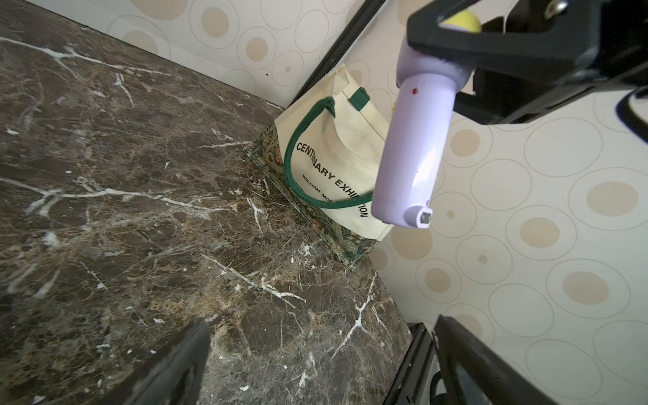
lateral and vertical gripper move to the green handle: right by 0.006 m, then up by 0.058 m
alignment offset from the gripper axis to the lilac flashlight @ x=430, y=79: right by 0.063 m, then up by 0.088 m
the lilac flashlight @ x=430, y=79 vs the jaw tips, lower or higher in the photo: higher
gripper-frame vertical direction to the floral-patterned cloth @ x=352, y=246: down
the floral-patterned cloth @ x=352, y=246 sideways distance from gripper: right by 0.065 m
